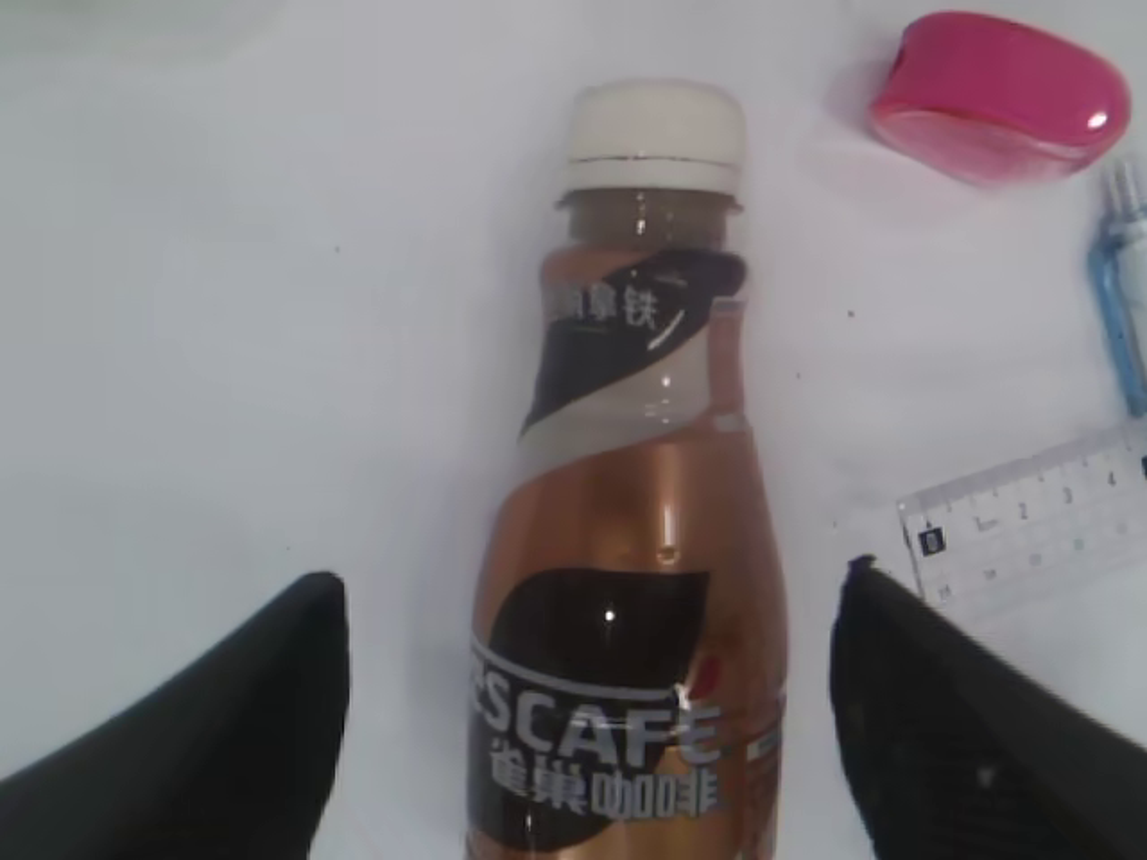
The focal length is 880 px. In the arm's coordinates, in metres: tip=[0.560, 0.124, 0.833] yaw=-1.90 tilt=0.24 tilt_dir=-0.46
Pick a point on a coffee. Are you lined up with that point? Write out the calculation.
Coffee: at (631, 538)
Spot straight below the gripper: (585, 588)
Offset right in the image ~ 0.007 m
Offset up in the image ~ 0.008 m
Image right, in the arm's axes = (cos(yaw), sin(yaw)) = (cos(-1.90), sin(-1.90)) = (-0.323, -0.946)
Image up, in the arm's axes = (-sin(yaw), cos(yaw)) = (0.946, -0.323)
Move = offset right * image right + offset up * image up = 0.007 * (-0.323, -0.946) + 0.008 * (0.946, -0.323) = (0.005, -0.009) m
New position = tip + move = (0.560, 0.124) + (0.005, -0.009) = (0.565, 0.115) m
Length of the move = sqrt(0.005**2 + (-0.009)**2) = 0.010 m
Lined up (within 0.02 m)? 0.010 < 0.02, so yes
